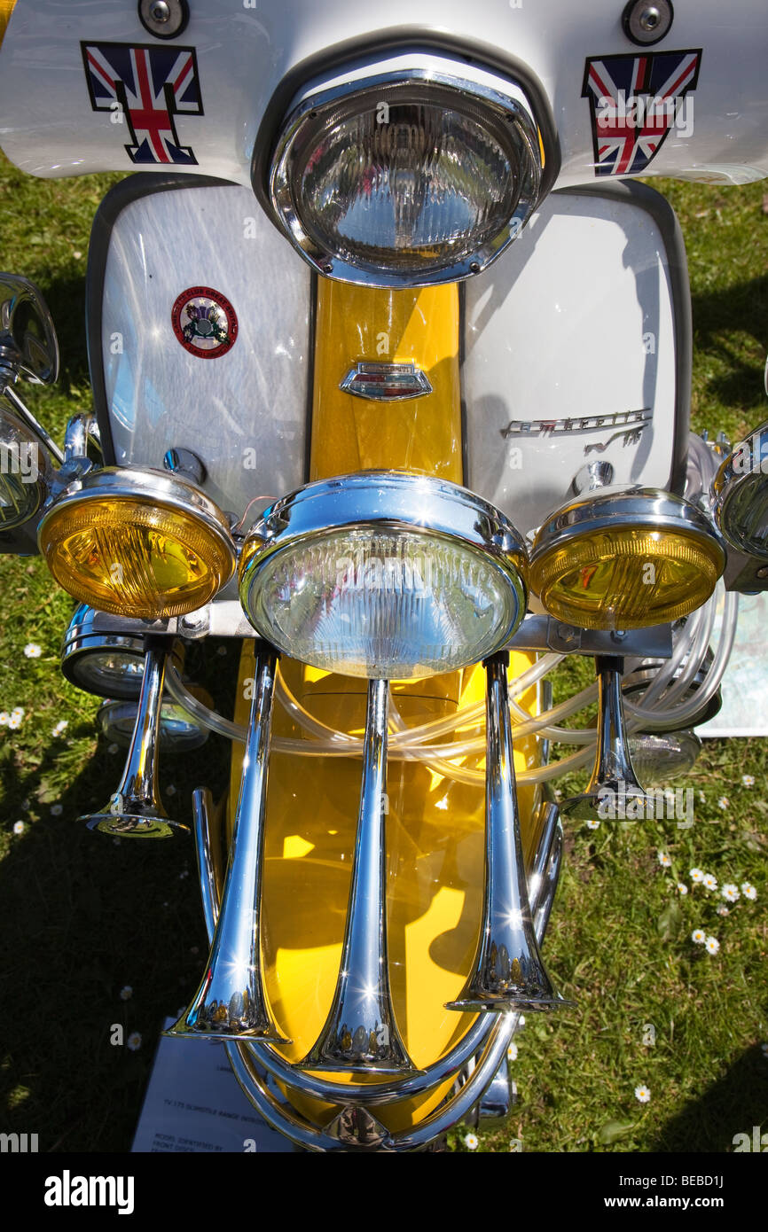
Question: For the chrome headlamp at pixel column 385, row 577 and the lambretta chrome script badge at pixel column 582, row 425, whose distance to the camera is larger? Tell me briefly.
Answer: It would be the lambretta chrome script badge.

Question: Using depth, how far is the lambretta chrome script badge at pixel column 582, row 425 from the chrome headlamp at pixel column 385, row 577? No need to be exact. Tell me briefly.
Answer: 343 millimetres

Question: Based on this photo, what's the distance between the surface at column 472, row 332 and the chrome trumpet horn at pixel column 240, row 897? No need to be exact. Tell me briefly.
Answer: The distance is about 468 millimetres.

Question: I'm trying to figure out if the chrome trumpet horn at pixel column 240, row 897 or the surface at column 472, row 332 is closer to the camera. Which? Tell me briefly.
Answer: The chrome trumpet horn at pixel column 240, row 897 is nearer.

